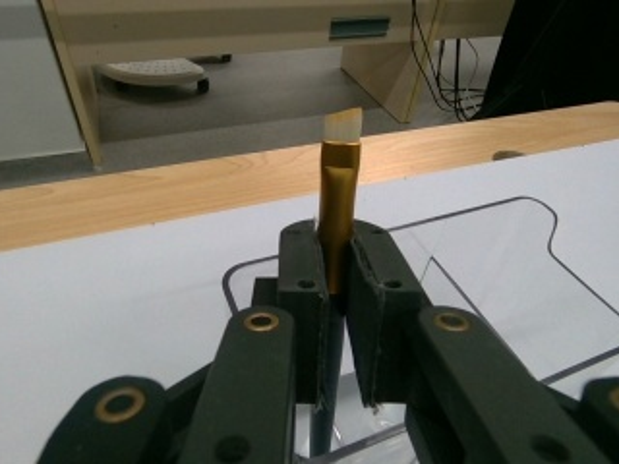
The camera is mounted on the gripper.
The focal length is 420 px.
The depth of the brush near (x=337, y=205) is 0.099 m.
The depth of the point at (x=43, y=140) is 1.164 m.
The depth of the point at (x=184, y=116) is 1.558 m.
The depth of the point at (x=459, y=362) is 0.063 m.
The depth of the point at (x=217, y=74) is 1.850 m.
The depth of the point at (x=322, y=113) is 1.674 m.
